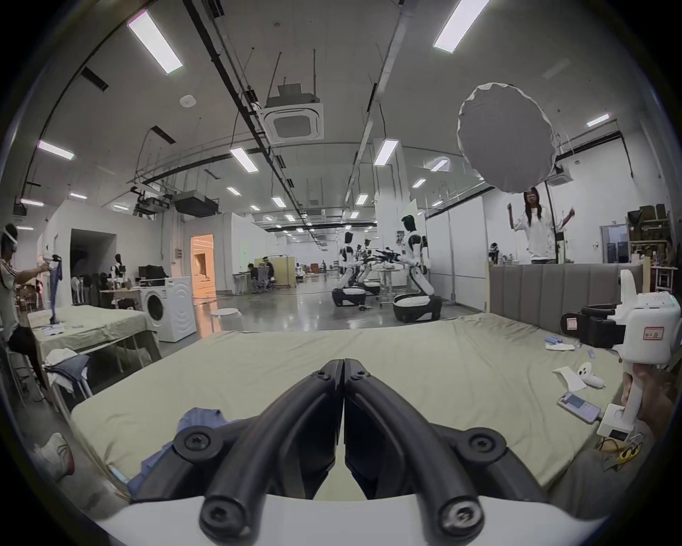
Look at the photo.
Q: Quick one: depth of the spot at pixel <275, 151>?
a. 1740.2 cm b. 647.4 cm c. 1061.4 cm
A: b
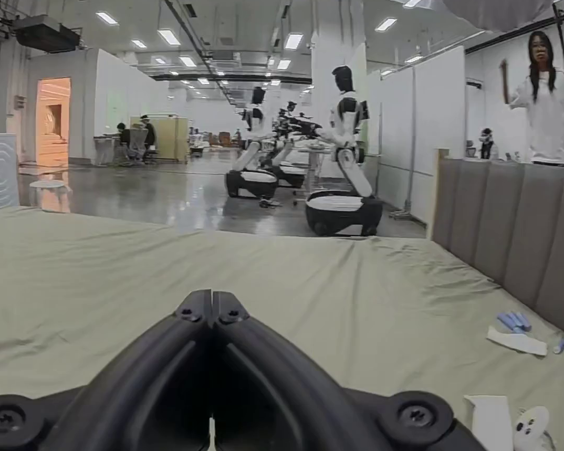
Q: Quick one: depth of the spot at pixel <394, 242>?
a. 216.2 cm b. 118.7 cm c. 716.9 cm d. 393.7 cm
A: b
